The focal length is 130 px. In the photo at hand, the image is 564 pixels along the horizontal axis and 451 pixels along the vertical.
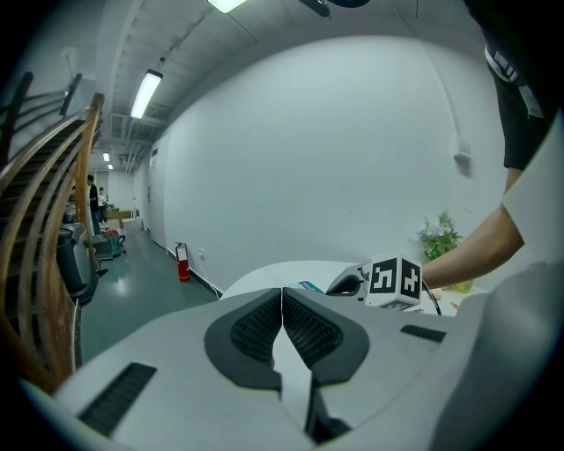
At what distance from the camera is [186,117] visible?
1.290 metres

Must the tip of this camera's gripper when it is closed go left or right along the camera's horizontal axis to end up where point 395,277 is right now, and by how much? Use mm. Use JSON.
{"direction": "right", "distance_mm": 148}

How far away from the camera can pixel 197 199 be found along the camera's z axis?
1169mm

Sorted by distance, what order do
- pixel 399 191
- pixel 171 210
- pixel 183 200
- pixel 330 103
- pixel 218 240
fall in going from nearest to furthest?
1. pixel 399 191
2. pixel 330 103
3. pixel 218 240
4. pixel 183 200
5. pixel 171 210

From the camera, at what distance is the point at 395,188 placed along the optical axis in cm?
46.4

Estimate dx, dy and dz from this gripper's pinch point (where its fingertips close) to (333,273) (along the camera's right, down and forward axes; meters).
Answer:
(0.188, 0.139, 0.348)

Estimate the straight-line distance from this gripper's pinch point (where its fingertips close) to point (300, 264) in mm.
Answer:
428

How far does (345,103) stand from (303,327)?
855mm

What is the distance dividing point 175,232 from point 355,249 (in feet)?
6.658

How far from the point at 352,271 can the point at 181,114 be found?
2.639m

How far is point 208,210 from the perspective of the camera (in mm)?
1090

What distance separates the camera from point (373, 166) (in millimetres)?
500

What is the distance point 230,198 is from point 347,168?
0.779 meters

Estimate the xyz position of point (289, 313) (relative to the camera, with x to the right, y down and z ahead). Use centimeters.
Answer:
(0.6, 6.8, 8.7)

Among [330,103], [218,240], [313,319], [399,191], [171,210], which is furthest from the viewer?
[171,210]

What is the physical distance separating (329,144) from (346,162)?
0.126 metres

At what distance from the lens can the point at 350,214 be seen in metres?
0.573

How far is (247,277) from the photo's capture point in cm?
39.4

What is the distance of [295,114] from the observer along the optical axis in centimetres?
63.6

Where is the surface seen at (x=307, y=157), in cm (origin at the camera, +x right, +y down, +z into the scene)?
(13.5, -33.2, 64.1)

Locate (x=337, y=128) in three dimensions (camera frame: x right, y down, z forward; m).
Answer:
(0.280, -0.459, 0.546)

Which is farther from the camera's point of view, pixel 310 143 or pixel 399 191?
pixel 310 143

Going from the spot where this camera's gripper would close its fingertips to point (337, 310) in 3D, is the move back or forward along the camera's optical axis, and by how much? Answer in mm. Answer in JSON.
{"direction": "back", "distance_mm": 46}

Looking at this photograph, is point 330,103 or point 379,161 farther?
point 330,103

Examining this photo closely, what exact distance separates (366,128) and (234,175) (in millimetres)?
839

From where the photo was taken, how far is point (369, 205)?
0.528 meters

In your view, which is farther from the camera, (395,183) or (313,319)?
(395,183)
